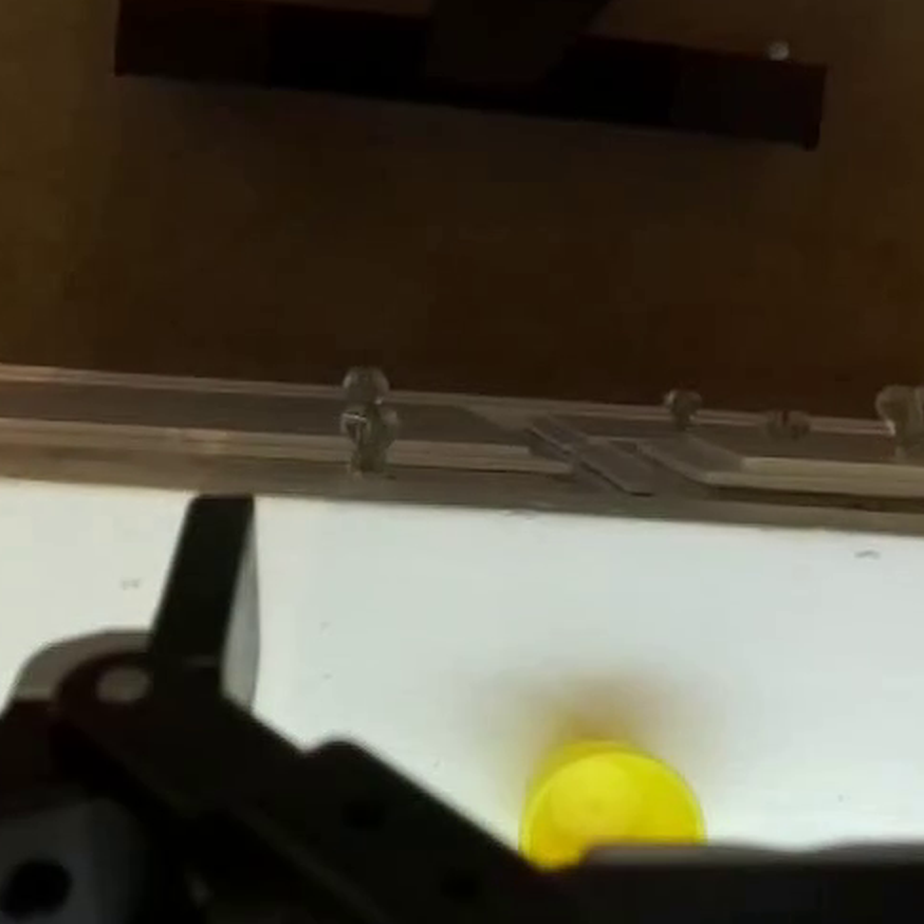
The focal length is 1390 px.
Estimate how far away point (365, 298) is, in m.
1.354
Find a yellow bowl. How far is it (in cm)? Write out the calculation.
Location: (606, 797)
Edge pixels: (524, 811), (685, 784)
Size in the image = sqrt((685 - 524)**2 + (811 - 784)**2) = 163 px
Real size ~ 5.2 cm
Depth = focal length * real size / size in the image = 1390 * 5.2 / 163 = 44.3 cm
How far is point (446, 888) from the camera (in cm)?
8.5
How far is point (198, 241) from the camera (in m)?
1.351
